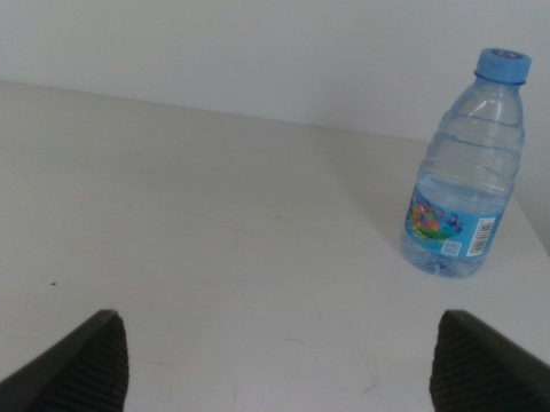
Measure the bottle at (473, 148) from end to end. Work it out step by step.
Actual span ~ 16.7 cm
Edge pixels: (439, 275), (501, 49)
Apparent span = sqrt((501 - 439)**2 + (275 - 49)**2) = 234 px
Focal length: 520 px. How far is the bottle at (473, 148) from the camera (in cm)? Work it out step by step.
Depth = focal length * actual span / apparent span = 520 * 16.7 / 234 = 37.1 cm
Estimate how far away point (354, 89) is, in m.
0.608
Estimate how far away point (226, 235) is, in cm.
42.5
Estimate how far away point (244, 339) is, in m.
0.331
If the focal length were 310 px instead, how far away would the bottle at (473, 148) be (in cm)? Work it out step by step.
Depth = focal length * actual span / apparent span = 310 * 16.7 / 234 = 22.1 cm
